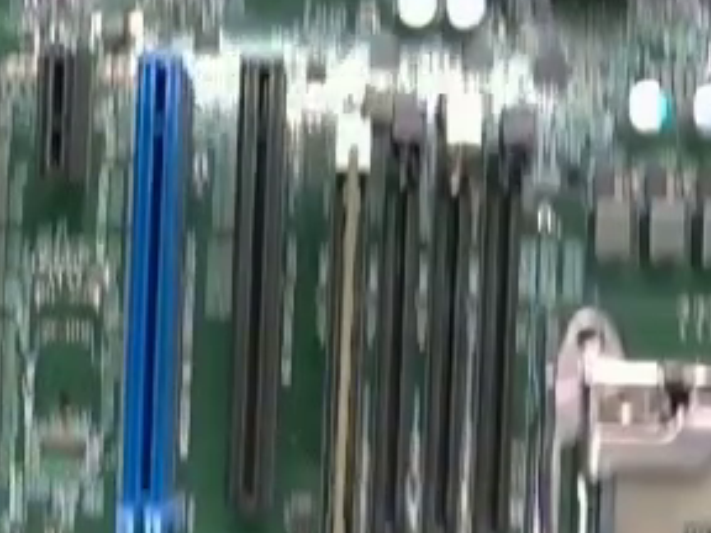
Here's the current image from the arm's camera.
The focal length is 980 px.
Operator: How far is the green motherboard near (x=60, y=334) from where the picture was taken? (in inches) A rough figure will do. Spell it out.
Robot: Eight inches
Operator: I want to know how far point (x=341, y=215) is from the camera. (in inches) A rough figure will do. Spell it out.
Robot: Eight inches
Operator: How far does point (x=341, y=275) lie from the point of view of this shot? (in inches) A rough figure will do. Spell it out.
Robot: Eight inches
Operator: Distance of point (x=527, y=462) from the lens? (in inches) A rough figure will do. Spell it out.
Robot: Eight inches
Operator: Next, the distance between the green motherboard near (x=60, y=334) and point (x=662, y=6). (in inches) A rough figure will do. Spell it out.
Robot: Six inches
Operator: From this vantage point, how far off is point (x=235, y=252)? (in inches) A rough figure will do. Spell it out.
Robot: Eight inches
